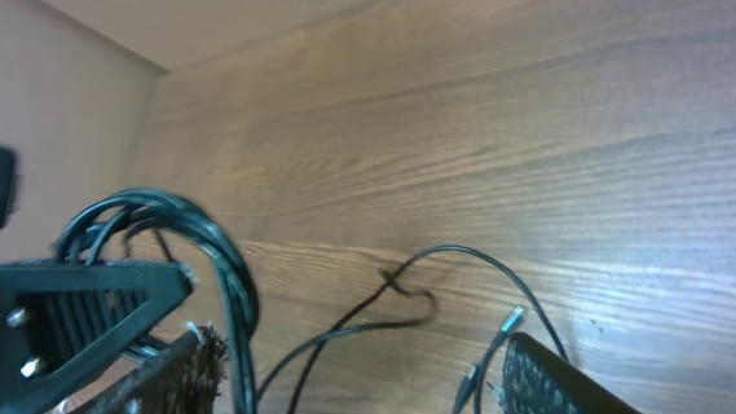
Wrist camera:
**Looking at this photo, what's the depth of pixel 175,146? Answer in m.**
0.864

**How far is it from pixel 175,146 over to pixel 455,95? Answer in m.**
0.622

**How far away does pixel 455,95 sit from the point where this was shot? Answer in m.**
0.500

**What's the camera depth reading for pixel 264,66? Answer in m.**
0.749

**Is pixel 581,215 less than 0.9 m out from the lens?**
yes

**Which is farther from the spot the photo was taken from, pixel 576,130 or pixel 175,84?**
pixel 175,84

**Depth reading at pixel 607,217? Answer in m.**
0.374

